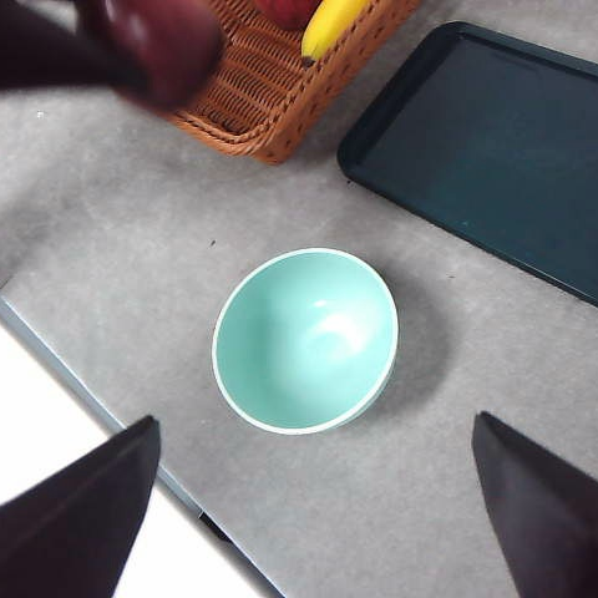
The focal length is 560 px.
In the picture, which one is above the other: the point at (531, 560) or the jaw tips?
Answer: the jaw tips
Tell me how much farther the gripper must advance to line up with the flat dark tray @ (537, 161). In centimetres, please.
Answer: 29.9 centimetres
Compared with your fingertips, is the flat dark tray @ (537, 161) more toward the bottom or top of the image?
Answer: top
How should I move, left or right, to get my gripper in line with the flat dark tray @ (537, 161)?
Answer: right
